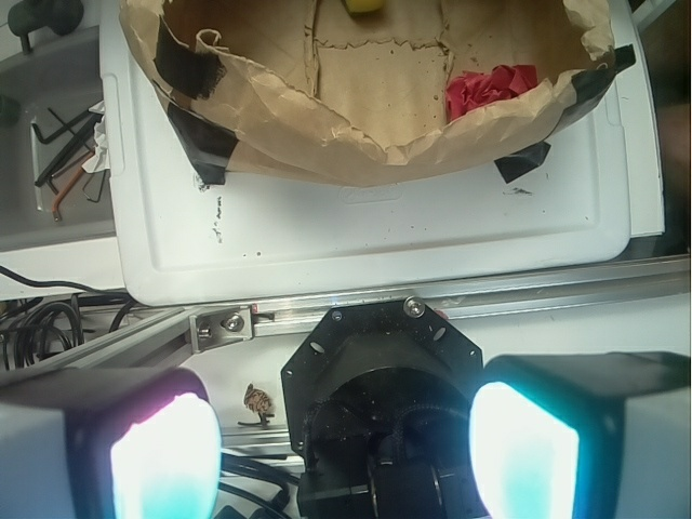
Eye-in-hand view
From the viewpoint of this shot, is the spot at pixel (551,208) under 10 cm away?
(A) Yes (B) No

B

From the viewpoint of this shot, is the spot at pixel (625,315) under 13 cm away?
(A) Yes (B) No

B

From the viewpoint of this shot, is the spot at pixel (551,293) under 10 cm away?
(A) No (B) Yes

A

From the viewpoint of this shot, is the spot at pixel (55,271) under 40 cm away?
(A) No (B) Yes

B

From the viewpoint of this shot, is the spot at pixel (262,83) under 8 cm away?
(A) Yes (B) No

B

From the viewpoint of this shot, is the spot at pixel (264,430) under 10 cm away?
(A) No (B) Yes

A

